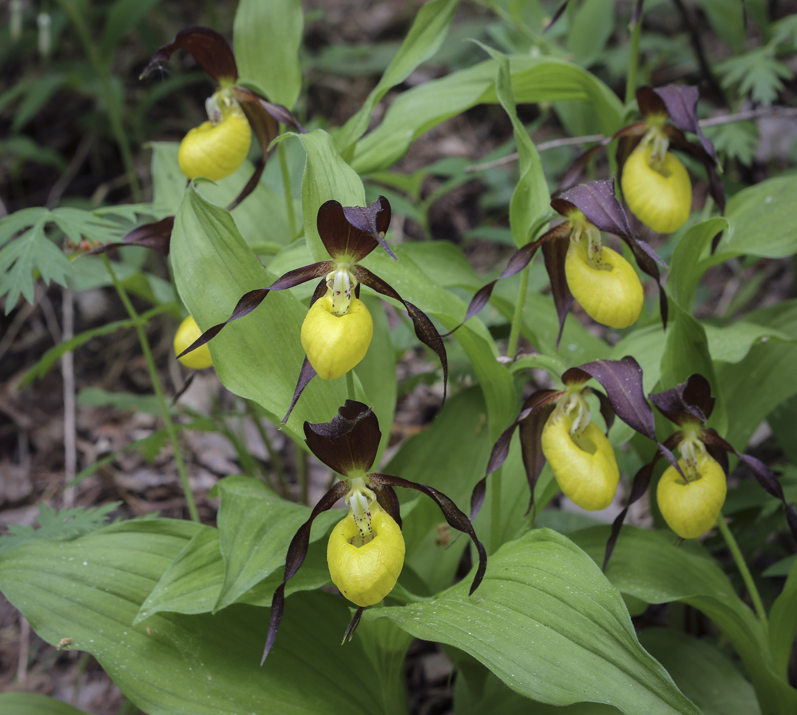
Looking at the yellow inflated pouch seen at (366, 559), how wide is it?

roughly 2cm

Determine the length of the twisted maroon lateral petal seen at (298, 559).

roughly 6cm

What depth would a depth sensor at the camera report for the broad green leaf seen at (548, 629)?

roughly 27cm

